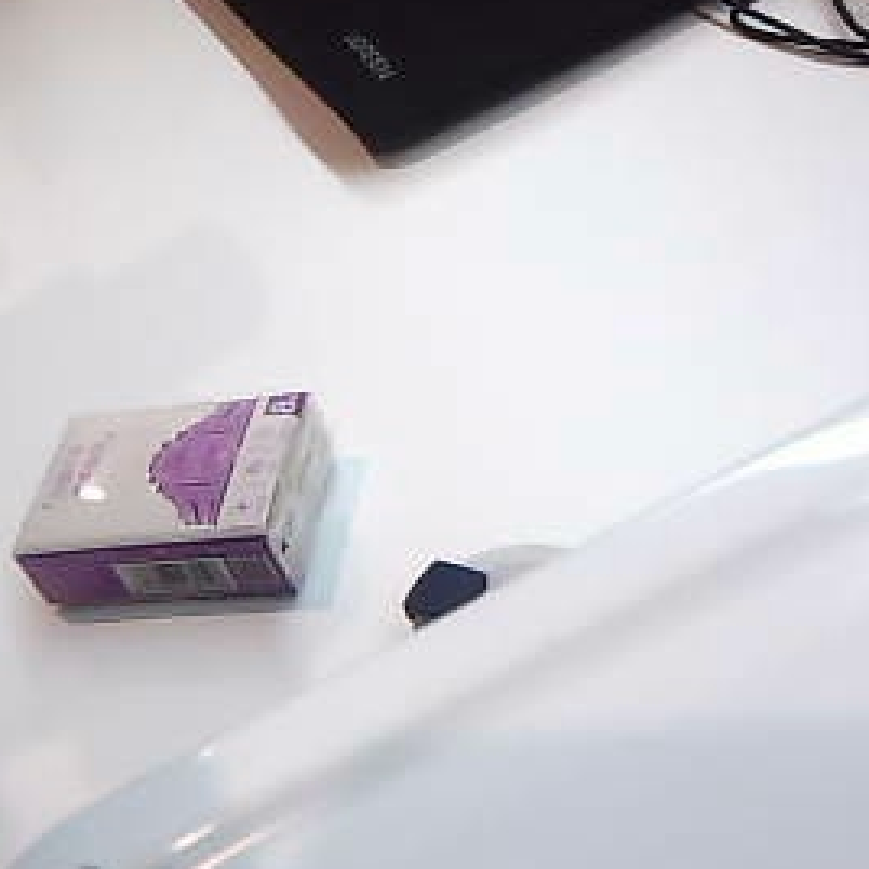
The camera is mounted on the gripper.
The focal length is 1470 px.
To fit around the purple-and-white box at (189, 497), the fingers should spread 54 mm.
